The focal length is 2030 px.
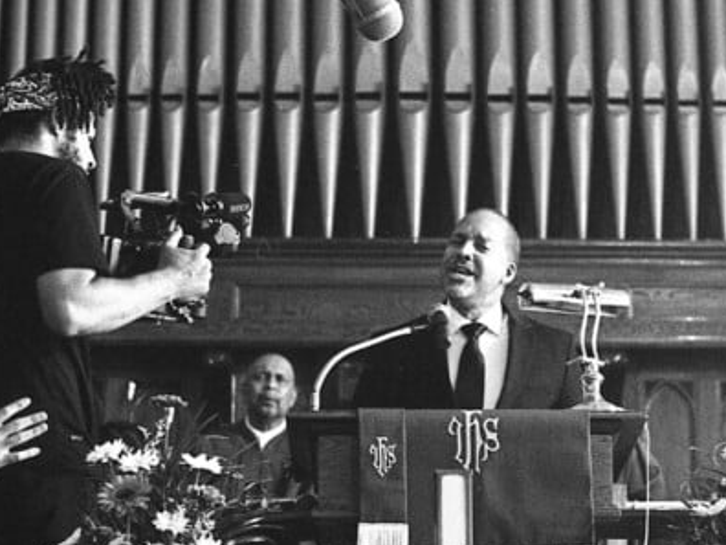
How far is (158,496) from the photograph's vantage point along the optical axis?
168 inches

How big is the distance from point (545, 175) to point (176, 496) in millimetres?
3676

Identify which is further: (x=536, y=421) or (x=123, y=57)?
(x=123, y=57)

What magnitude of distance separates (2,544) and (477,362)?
160 cm

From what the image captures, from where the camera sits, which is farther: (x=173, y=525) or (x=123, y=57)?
(x=123, y=57)

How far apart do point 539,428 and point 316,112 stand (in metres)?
3.63

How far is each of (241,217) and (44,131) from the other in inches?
19.3

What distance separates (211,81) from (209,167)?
0.36 m

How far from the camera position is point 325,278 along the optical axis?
7576mm

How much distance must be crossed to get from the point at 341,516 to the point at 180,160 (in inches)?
144

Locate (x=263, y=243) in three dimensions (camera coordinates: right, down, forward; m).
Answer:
(-0.37, -0.11, 7.56)

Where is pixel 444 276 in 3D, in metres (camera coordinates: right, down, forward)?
(0.22, 0.01, 5.60)

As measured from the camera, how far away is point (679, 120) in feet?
25.7

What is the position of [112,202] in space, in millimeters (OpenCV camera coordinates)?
(-577, -160, 4720)

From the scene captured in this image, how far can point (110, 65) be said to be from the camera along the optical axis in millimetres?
7935

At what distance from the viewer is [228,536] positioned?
437 cm

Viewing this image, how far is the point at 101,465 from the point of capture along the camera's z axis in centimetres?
434

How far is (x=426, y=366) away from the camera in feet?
17.7

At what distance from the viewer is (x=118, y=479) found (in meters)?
4.28

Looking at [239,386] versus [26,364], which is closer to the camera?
[26,364]

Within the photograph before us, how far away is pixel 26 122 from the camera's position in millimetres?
4621
